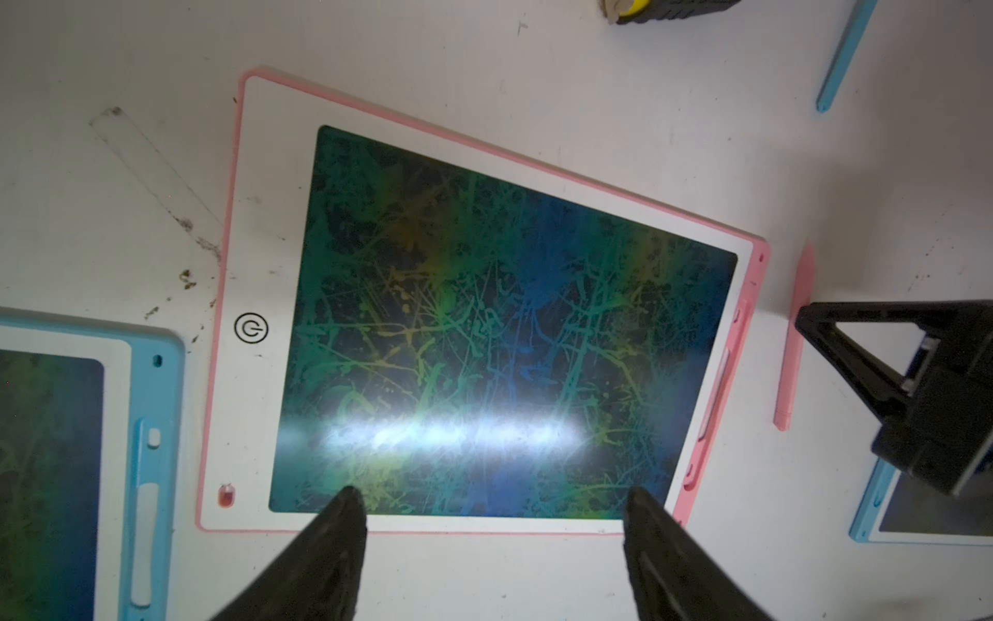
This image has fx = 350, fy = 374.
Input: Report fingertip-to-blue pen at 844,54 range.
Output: around 30.5 centimetres
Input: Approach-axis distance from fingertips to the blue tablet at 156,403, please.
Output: around 5.2 centimetres
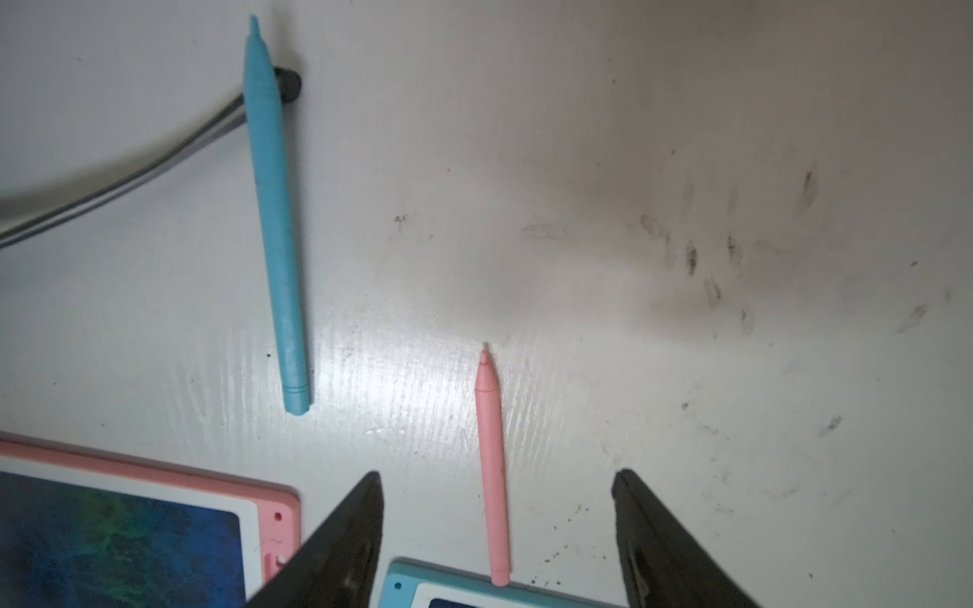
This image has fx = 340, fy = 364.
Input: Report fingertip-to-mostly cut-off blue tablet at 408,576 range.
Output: around 10.4 centimetres
